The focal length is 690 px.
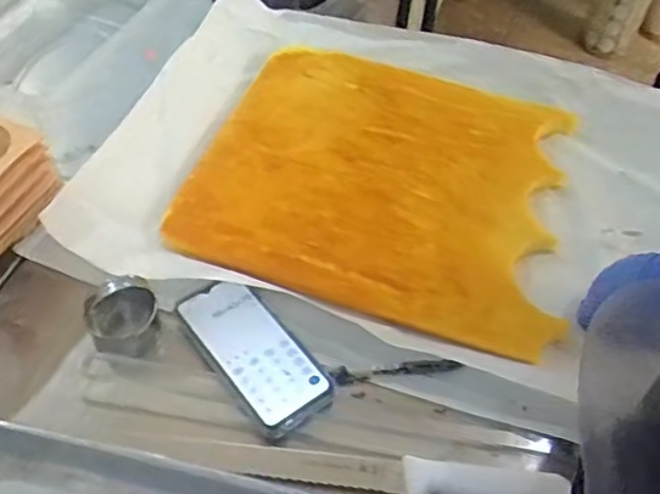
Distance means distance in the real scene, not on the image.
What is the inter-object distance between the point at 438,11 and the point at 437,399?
1.765 meters

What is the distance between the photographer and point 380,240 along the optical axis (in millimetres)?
709

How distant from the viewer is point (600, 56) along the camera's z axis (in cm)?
206.3

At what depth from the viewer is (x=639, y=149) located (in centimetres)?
80.9

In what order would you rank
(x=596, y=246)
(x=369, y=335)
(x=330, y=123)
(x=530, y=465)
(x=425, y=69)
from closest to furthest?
(x=530, y=465)
(x=369, y=335)
(x=596, y=246)
(x=330, y=123)
(x=425, y=69)

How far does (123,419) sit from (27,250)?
187 mm

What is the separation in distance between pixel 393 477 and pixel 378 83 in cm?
48.1

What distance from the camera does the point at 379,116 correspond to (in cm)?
81.4

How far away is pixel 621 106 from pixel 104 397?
0.662 m

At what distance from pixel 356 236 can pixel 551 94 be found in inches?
12.73

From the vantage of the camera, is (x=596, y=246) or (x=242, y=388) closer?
(x=242, y=388)

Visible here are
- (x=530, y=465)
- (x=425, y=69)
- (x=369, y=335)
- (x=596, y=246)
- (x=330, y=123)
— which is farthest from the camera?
(x=425, y=69)

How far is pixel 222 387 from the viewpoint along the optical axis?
0.611 meters

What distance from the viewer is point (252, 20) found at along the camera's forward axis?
92.0cm

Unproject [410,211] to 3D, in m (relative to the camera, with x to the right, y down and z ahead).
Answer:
(0.086, -0.038, 0.739)

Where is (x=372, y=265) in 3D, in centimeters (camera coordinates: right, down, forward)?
(4.2, 1.9, 68.9)

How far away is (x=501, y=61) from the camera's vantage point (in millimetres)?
857

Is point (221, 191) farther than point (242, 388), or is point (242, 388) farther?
point (221, 191)

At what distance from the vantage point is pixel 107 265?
0.666 metres

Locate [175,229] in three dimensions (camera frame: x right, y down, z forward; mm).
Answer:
(-158, -18, 710)

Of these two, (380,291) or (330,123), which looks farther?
(330,123)

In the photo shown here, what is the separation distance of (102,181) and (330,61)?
1.072ft

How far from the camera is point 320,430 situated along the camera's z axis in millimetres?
598
